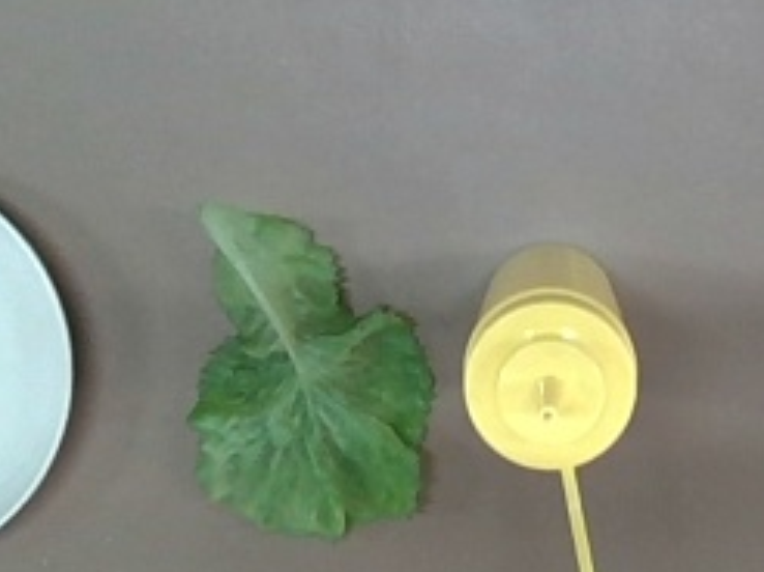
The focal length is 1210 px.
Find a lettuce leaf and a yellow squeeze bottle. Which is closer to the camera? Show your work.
Lettuce leaf: at (312, 411), depth ≈ 57.2 cm
Yellow squeeze bottle: at (554, 371), depth ≈ 41.1 cm
Compare the depths: 41.1 < 57.2
Closer to the camera: yellow squeeze bottle
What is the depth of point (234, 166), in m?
0.583
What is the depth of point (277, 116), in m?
0.581
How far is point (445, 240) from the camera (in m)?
0.585
